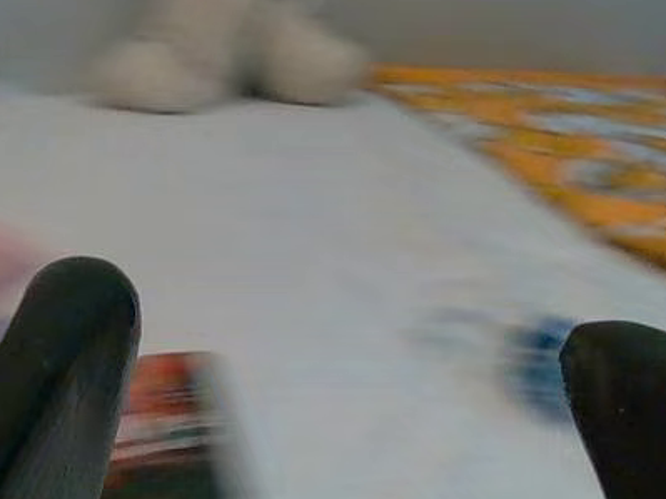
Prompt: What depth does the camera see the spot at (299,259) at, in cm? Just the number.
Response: 65.1

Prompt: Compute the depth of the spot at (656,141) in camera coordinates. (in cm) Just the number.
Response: 108.5

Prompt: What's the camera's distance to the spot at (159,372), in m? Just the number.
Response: 0.444

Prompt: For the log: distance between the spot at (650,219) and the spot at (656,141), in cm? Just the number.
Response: 41.5

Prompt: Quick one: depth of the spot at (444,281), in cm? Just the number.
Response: 62.6

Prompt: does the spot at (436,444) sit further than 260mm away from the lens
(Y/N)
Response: Y

